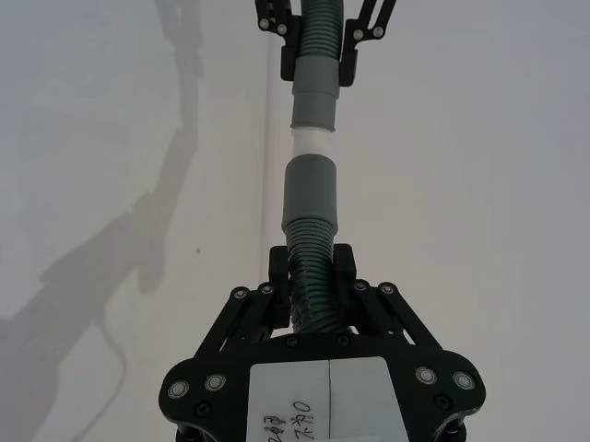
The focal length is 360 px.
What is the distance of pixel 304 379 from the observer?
10.4 cm

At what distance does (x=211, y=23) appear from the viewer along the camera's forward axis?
0.262 meters

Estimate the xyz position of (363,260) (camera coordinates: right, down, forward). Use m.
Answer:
(0.087, 0.051, 0.473)

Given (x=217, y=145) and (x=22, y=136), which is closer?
(x=22, y=136)

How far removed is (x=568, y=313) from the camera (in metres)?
0.412

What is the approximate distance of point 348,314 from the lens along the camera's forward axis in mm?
149

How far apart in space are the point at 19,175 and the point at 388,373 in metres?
0.156

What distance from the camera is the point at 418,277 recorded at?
0.445 metres

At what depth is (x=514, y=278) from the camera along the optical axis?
417 millimetres

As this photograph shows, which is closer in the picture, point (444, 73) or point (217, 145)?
point (217, 145)

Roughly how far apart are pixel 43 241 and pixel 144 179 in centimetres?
6.3

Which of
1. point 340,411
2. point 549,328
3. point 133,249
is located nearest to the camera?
point 340,411

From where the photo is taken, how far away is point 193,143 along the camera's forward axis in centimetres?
24.0

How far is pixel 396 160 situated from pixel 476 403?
408 millimetres

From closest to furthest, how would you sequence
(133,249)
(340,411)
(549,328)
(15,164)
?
1. (340,411)
2. (15,164)
3. (133,249)
4. (549,328)

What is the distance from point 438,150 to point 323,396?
16.75 inches

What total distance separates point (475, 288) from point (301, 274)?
1.108 feet

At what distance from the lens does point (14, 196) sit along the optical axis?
141 millimetres

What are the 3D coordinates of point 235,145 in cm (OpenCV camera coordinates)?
(-4.8, -5.9, 28.7)

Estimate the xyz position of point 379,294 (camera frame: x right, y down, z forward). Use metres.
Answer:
(0.034, 0.030, 0.149)

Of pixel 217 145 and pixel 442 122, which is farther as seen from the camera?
pixel 442 122

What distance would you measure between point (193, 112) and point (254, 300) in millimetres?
149

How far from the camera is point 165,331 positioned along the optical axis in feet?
0.706
